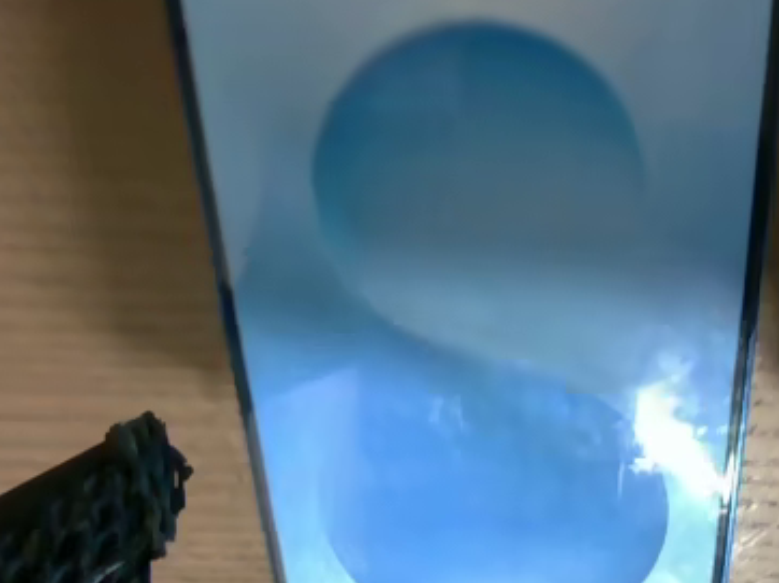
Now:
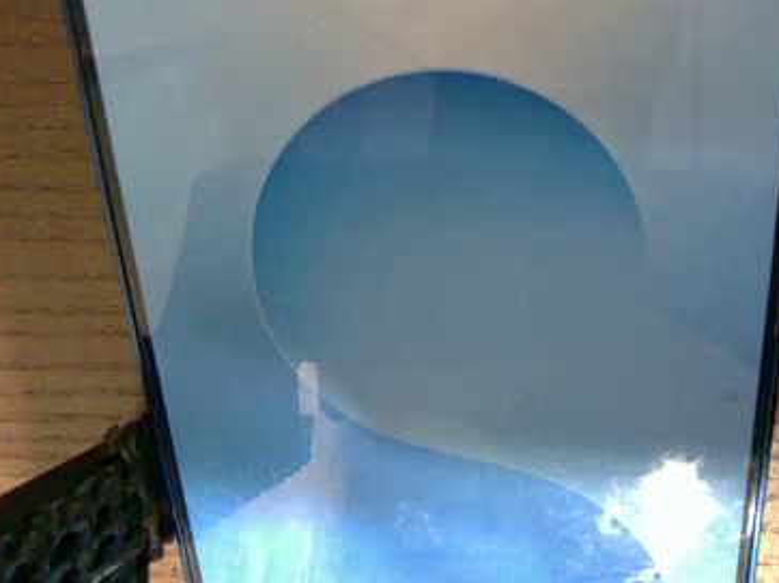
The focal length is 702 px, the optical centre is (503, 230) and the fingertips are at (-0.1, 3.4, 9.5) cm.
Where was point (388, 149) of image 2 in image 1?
[425, 96]
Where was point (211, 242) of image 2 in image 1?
[280, 192]
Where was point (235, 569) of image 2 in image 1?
[297, 472]
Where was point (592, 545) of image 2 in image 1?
[600, 436]
